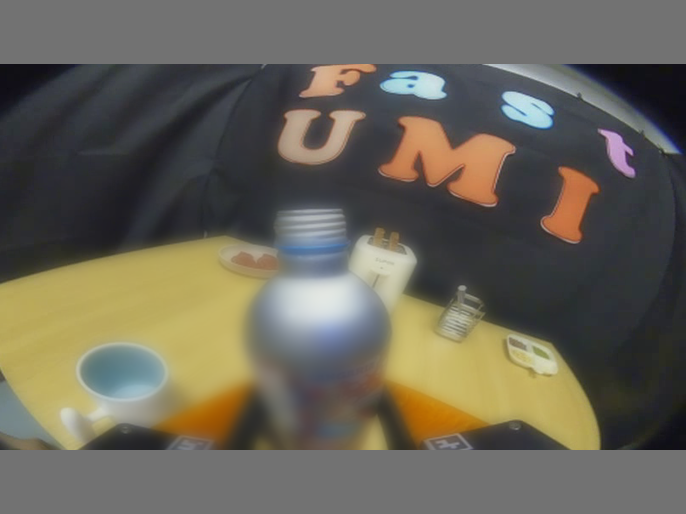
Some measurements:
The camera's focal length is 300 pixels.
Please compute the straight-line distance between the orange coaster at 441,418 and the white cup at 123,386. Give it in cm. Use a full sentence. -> The direct distance between the orange coaster at 441,418 and the white cup at 123,386 works out to 24.9 cm.
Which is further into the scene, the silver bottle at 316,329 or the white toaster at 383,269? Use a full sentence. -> Of the silver bottle at 316,329 and the white toaster at 383,269, the more distant from the viewpoint is the white toaster.
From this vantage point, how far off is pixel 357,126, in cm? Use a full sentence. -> In camera coordinates, pixel 357,126 has a depth of 78.9 cm.
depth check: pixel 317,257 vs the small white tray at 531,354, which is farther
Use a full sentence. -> Comparing the small white tray at 531,354 and pixel 317,257, the more distant object is the small white tray at 531,354.
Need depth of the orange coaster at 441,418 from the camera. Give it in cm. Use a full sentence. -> In camera coordinates, the orange coaster at 441,418 has a depth of 8.2 cm.
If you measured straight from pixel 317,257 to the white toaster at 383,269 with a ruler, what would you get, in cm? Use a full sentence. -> The Euclidean distance from pixel 317,257 to the white toaster at 383,269 measures 41.0 cm.
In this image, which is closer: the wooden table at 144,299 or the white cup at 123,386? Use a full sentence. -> Of the white cup at 123,386 and the wooden table at 144,299, the one nearer the lens is the white cup.
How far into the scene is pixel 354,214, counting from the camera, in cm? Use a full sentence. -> In camera coordinates, pixel 354,214 has a depth of 85.3 cm.
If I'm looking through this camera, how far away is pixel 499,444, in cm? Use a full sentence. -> Pixel 499,444 has a depth from the camera of 4.9 cm.
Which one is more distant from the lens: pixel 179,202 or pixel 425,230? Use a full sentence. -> In terms of distance to the camera, between pixel 179,202 and pixel 425,230 the larger belongs to pixel 179,202.
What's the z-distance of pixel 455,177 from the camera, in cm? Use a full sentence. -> The camera's distance to pixel 455,177 comes out to 70.6 cm.
